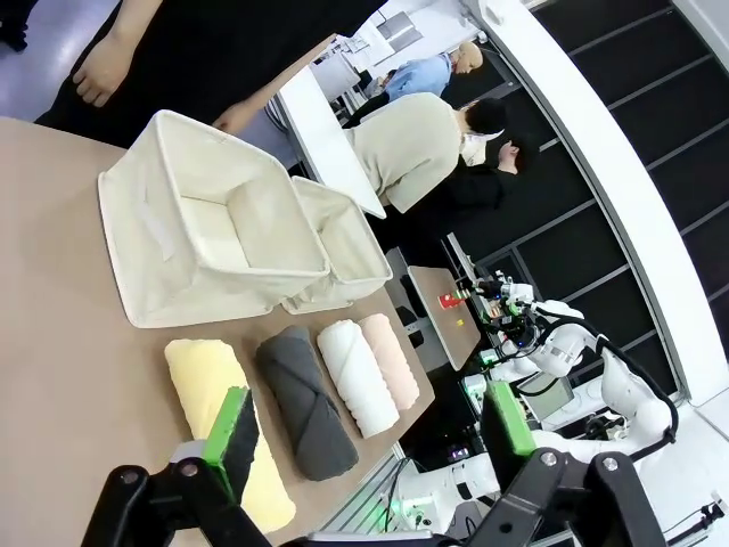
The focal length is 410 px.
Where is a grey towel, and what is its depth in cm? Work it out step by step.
Position in the image: (305, 399)
Endpoints: (277, 335), (333, 476)
Size in pixels = √((333 − 277)² + (476 − 335)²) = 152 px
True size ≈ 20.3 cm
Depth = focal length × true size / size in pixels = 410 × 20.3 / 152 = 54.8 cm
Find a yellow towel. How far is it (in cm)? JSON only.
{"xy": [206, 377], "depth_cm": 39.8}
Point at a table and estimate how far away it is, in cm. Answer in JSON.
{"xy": [68, 377], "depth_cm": 30.7}
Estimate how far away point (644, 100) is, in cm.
326.9
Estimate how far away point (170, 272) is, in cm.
39.5
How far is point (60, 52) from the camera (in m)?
1.336
